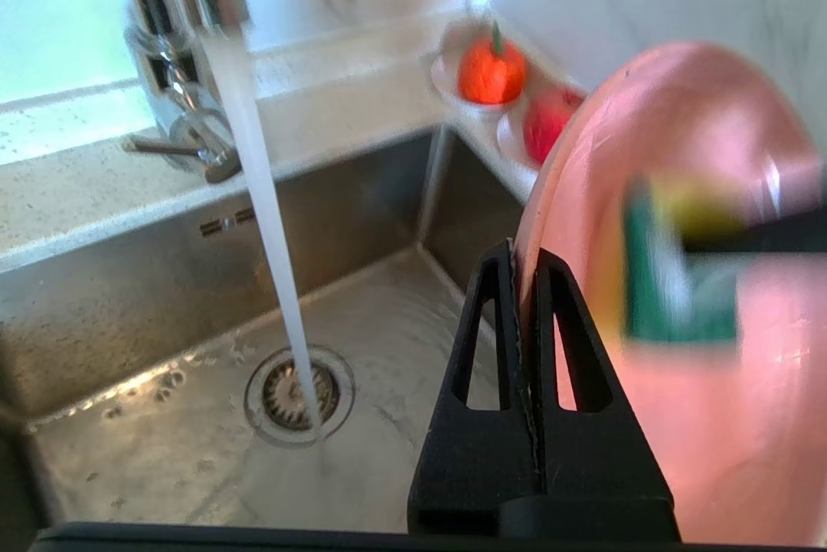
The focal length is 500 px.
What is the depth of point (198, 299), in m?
0.507
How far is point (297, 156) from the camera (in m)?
0.485
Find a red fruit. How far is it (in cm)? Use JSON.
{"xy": [549, 123], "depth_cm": 50.3}
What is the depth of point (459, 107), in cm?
57.3
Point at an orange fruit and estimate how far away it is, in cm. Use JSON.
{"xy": [490, 73], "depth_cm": 54.4}
